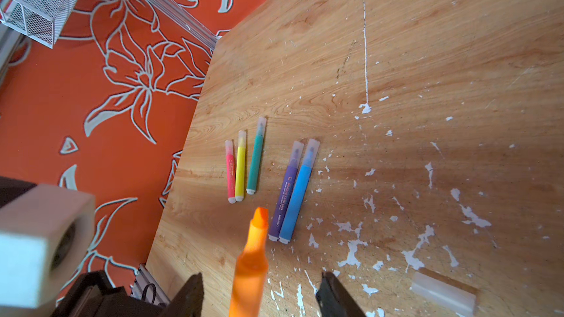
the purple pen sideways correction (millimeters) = right by 33
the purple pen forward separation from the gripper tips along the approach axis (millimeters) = 190
